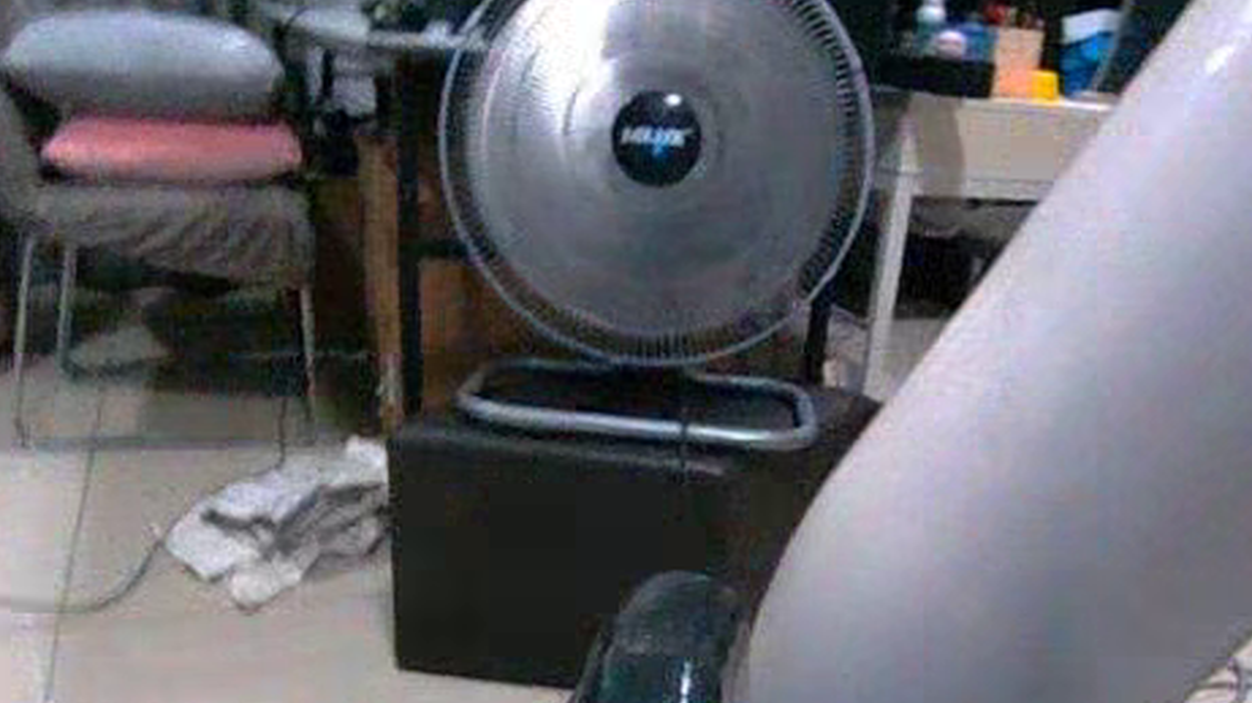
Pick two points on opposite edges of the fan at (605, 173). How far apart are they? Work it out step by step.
Real span ≈ 40.4 cm
Endpoints: (445, 160), (864, 195)
Span in pixels = √((864 − 445)² + (195 − 160)²) = 420 px
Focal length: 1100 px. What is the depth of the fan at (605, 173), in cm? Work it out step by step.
Depth = focal length × real span ÷ span in pixels = 1100 × 40.4 ÷ 420 = 105.8 cm
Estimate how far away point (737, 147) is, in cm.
105.1
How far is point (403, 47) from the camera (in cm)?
105.3
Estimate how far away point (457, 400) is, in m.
1.112
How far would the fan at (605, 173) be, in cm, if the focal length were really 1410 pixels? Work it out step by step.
Depth = focal length × real span ÷ span in pixels = 1410 × 40.4 ÷ 420 = 135.6 cm
